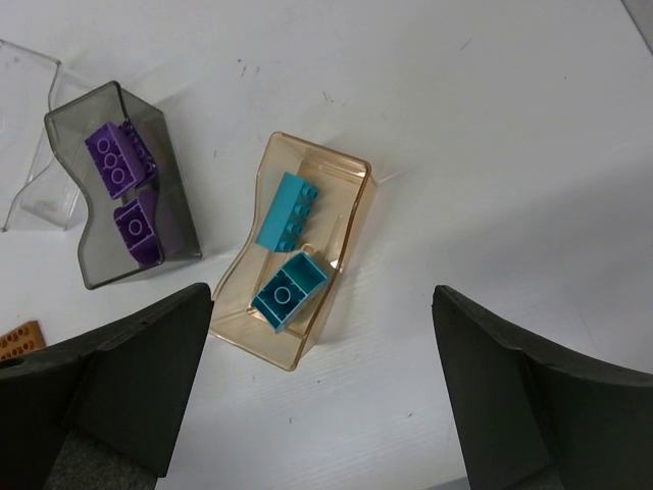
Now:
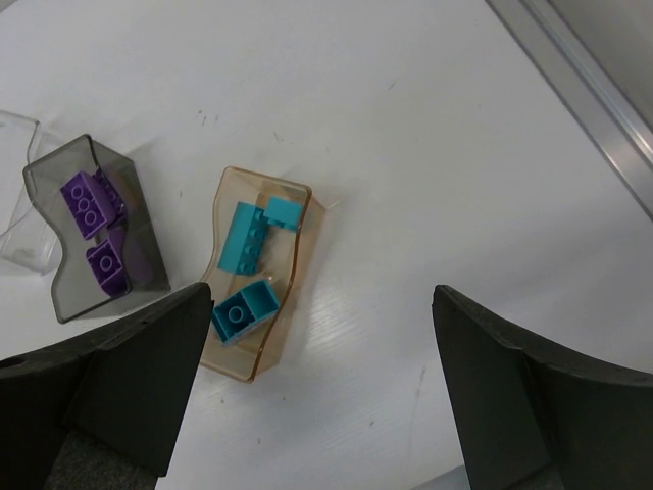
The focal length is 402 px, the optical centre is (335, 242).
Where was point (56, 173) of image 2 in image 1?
[78, 120]
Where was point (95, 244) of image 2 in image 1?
[122, 204]
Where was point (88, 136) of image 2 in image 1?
[116, 83]
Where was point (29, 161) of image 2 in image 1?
[50, 108]
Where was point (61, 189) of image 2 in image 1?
[86, 140]
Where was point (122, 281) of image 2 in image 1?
[154, 248]
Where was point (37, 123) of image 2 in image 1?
[58, 63]
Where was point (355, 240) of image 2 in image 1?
[408, 220]
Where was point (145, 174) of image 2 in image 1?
[176, 127]
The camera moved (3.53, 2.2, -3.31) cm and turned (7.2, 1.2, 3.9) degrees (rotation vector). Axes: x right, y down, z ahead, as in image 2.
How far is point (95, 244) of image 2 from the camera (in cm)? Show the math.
Match in image 1: (122, 204)
Lens distortion: small
Without the rotation = (122, 204) rotated by (-7.2, -1.2, -3.9) degrees = (111, 269)
Shift in y = 269 - 244 = 25 px
Pixels from centre = 269 - 242 = 27 px
Depth = (focal length × move down - pixels from centre × move ahead) / shift = (402 × 2.2 - 27 × (-3.31)) / 25 = (884.4 - (-89.37)) / 25 = 973.77 / 25 = 39.0 cm
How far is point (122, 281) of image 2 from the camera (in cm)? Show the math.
Match in image 1: (154, 248)
Lens distortion: small
Without the rotation = (154, 248) rotated by (-7.2, -1.2, -3.9) degrees = (144, 312)
Shift in y = 312 - 281 = 31 px
Pixels from centre = 312 - 242 = 70 px
Depth = (focal length × move down - pixels from centre × move ahead) / shift = (402 × 2.2 - 70 × (-3.31)) / 31 = (884.4 - (-231.7)) / 31 = 1116.1 / 31 = 36.0 cm
